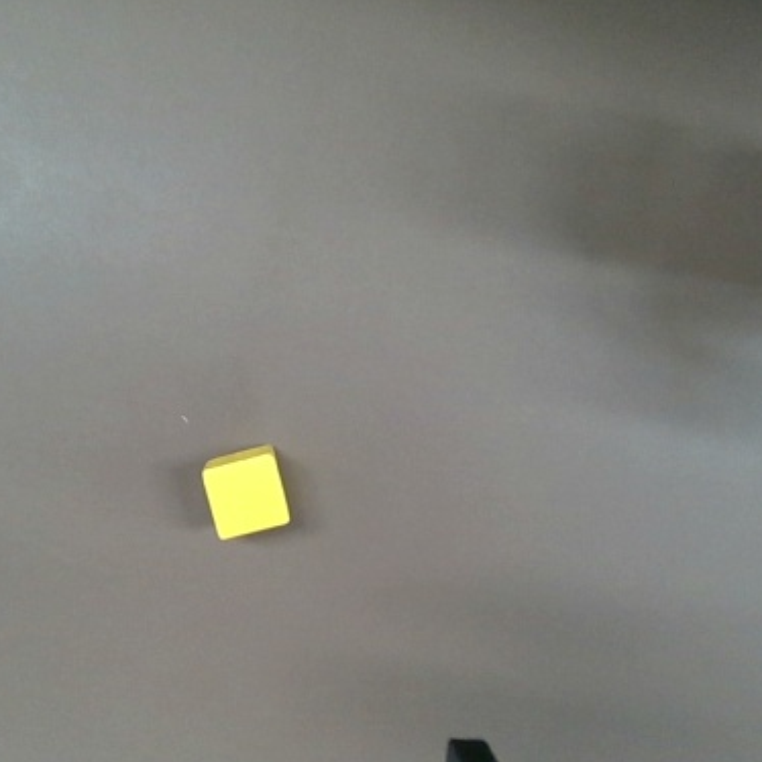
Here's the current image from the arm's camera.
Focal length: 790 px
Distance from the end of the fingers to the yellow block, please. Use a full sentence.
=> Distance from the claw tips to the yellow block is estimated at 366 millimetres.
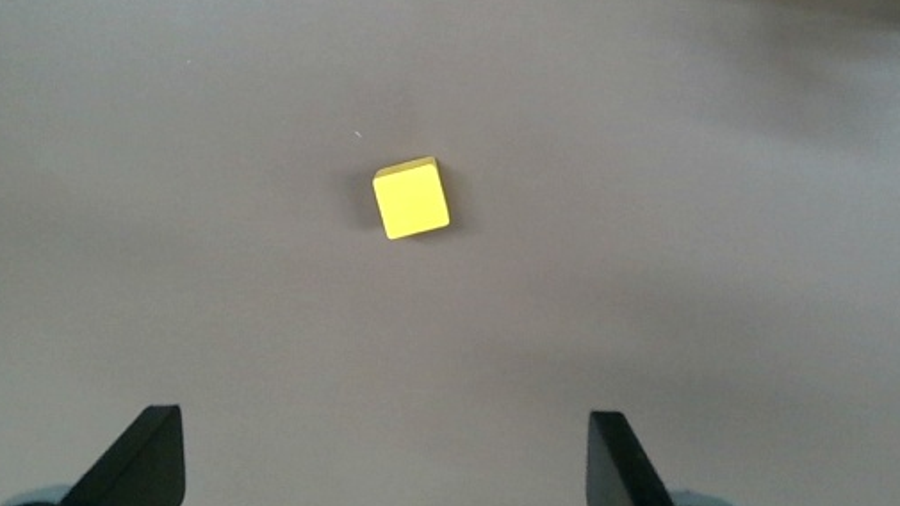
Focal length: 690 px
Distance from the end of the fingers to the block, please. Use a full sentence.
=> Distance from the claw tips to the block is estimated at 367 millimetres.
